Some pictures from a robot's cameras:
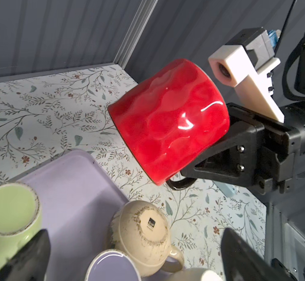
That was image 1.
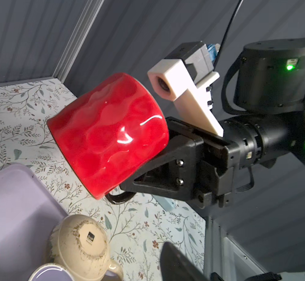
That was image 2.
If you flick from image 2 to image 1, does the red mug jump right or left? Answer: Right.
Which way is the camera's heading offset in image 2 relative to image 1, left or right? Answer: Right.
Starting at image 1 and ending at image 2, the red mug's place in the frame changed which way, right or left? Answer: Left.
